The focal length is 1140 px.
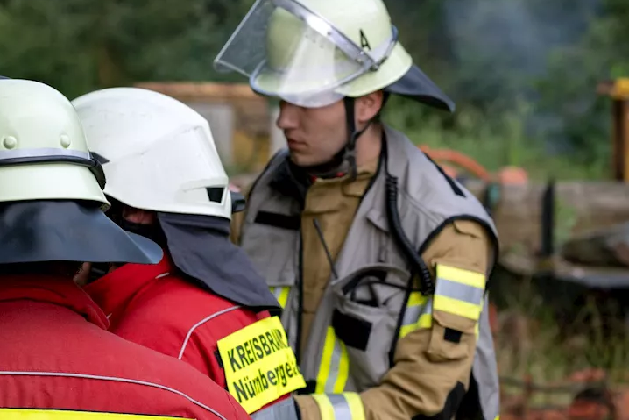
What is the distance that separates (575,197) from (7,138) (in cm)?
792

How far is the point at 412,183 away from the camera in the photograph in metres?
2.83

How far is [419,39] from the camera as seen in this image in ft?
84.9

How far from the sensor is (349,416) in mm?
2587

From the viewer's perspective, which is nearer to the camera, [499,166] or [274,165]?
[274,165]

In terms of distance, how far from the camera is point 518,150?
13388 mm

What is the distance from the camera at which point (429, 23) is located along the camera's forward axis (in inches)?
1029

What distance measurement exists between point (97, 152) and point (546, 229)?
5.82 metres

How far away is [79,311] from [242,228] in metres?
1.59

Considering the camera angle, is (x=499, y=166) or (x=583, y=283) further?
(x=499, y=166)

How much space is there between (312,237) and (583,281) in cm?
469

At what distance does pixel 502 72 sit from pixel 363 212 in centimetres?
1878

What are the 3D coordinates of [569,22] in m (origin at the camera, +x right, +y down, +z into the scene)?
(4.25, -3.13, 19.11)

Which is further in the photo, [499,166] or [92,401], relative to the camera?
[499,166]

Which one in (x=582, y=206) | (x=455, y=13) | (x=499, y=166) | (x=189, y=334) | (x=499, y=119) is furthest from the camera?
(x=455, y=13)

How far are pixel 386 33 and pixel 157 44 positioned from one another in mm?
22945

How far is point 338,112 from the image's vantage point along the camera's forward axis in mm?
2908

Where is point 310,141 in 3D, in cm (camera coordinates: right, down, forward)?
(-1, -18, 292)

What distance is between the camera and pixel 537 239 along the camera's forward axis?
8.26m

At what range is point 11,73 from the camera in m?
22.5

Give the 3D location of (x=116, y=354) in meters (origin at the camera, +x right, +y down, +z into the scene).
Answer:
(-0.25, 0.19, 1.46)

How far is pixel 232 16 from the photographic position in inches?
1086

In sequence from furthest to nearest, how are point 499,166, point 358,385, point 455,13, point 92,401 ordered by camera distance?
point 455,13 > point 499,166 > point 358,385 > point 92,401
